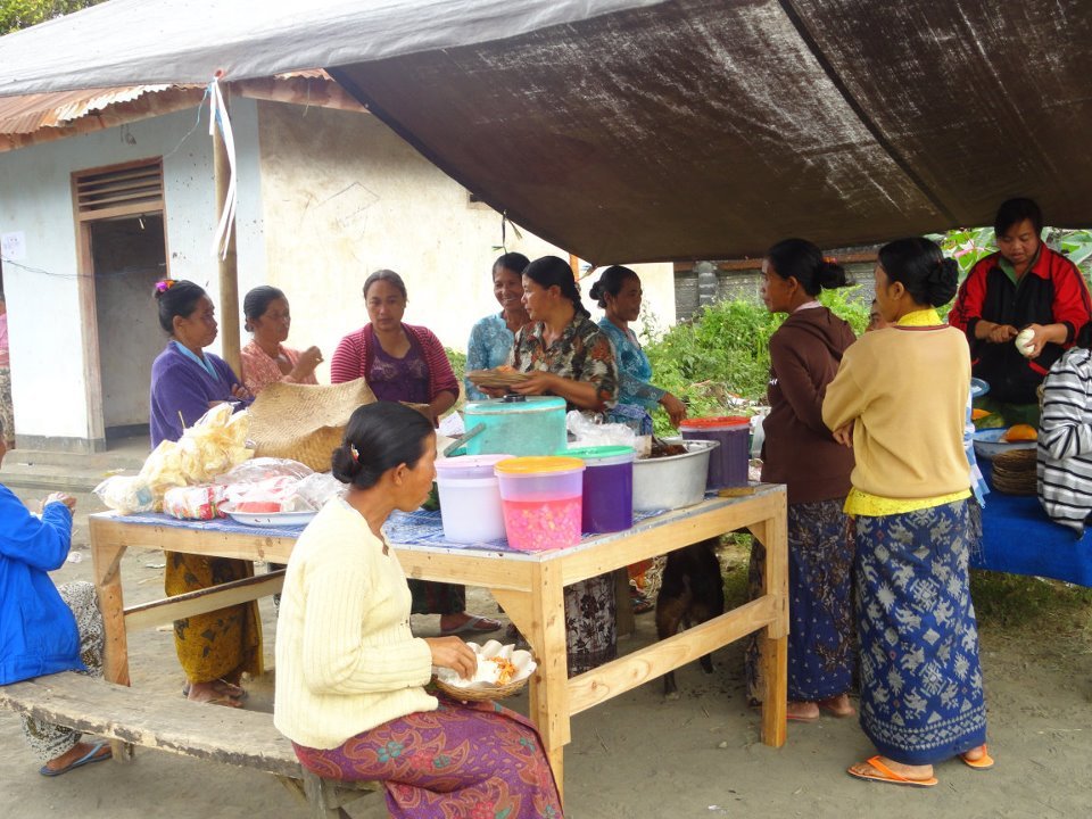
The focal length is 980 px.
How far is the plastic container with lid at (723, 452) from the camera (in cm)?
328.3
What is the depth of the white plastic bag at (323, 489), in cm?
311.5
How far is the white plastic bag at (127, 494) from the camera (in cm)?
332.2
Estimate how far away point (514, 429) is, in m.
2.805
